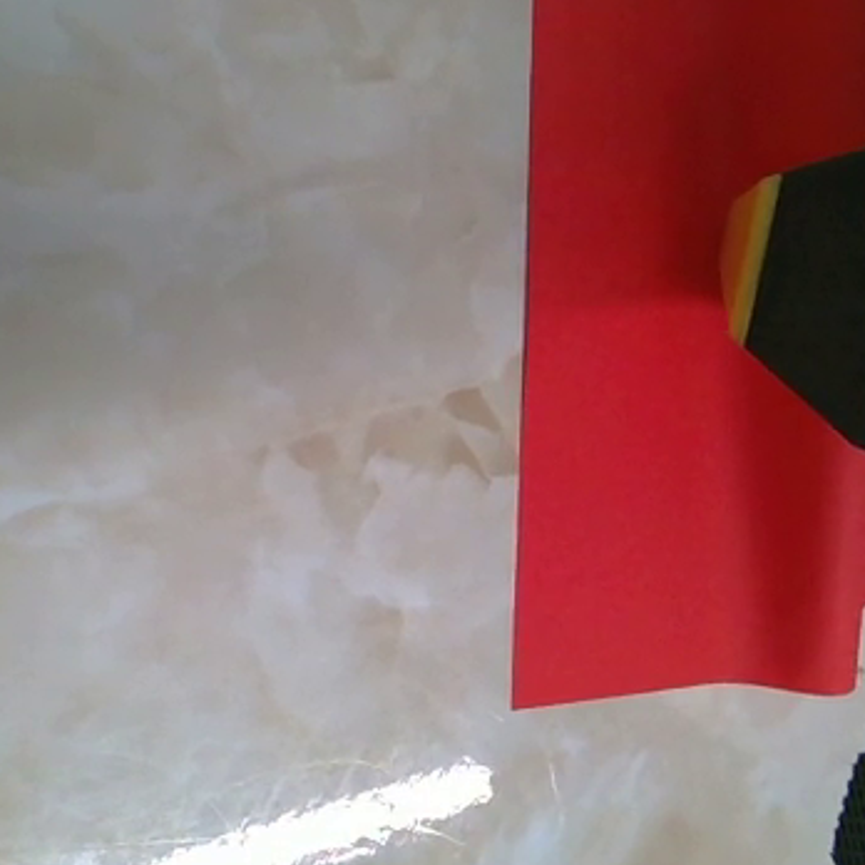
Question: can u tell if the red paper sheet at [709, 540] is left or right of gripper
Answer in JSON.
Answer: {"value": "right"}

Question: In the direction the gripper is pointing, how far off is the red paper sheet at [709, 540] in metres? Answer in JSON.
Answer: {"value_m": 0.136}

